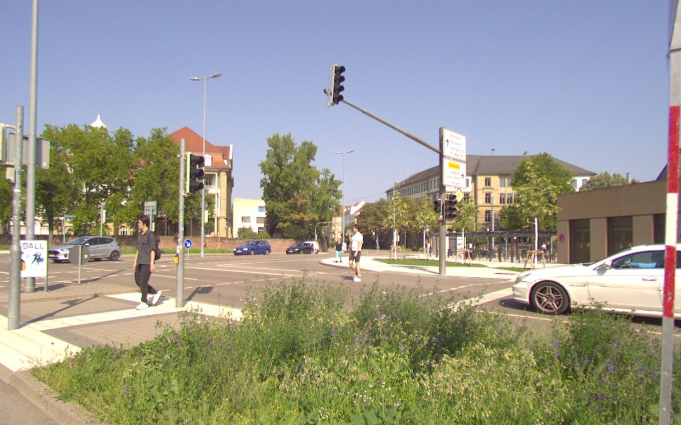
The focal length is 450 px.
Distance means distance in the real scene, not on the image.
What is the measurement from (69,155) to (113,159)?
12.6 m

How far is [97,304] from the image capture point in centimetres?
947

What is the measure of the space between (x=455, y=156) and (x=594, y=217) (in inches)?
537

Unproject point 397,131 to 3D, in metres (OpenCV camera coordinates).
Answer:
(2.04, -2.86, 16.76)

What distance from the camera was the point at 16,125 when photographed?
6836 mm

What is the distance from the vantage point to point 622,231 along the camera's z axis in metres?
27.0

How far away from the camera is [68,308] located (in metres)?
8.85

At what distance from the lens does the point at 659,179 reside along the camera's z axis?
24.5 m

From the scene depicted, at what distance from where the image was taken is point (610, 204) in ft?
90.6

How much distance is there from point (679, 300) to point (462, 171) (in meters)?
13.1

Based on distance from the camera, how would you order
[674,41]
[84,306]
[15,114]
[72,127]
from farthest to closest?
[72,127] → [84,306] → [15,114] → [674,41]

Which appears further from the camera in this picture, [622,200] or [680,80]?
[622,200]

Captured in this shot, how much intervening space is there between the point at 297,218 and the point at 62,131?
39327 mm

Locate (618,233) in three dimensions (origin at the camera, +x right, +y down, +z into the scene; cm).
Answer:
(1597, 123, 2731)

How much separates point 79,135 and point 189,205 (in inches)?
730

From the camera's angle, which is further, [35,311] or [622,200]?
[622,200]

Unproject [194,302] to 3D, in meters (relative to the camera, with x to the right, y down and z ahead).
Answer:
(-3.36, 2.03, 10.11)

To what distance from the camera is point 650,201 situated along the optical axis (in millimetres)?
24980

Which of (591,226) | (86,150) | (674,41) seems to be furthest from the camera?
(86,150)

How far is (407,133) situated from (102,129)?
66015mm

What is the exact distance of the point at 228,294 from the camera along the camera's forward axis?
1168 cm

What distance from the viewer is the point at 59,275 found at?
17.2 meters

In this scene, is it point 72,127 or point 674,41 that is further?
point 72,127
